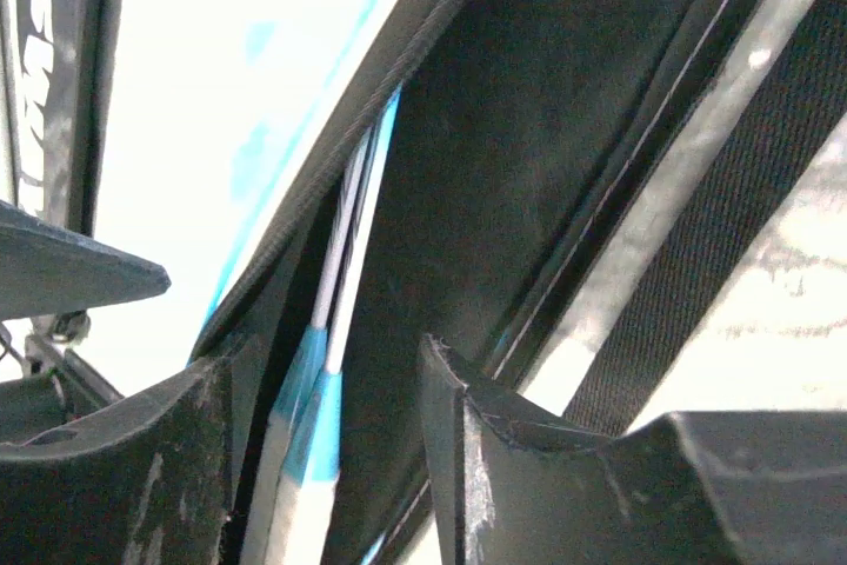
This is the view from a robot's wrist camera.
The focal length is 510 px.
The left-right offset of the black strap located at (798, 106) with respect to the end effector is 116 millimeters to the right.
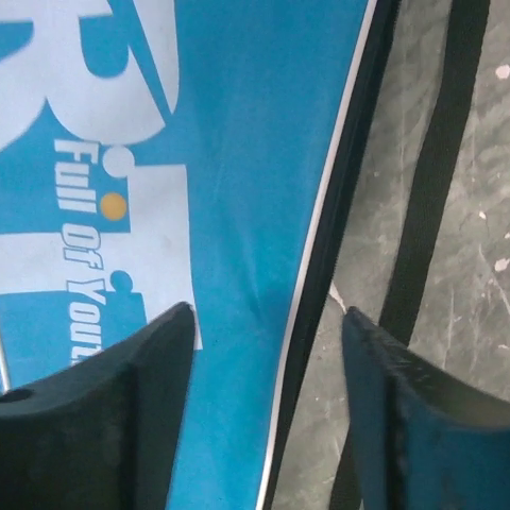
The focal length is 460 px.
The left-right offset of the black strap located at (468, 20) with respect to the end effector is 89 millimeters to the right.
